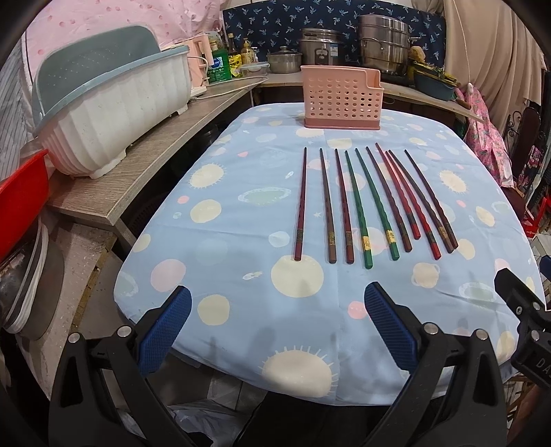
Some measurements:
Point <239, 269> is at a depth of 22.5 centimeters.
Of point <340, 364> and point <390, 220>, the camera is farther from point <390, 220>.
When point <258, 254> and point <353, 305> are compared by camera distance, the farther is point <258, 254>.
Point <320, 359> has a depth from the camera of 15.4 centimeters.
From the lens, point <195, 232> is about 26.8 centimeters away.
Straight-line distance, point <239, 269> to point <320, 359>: 12.5 centimeters.
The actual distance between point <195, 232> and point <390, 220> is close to 25.8 centimeters.
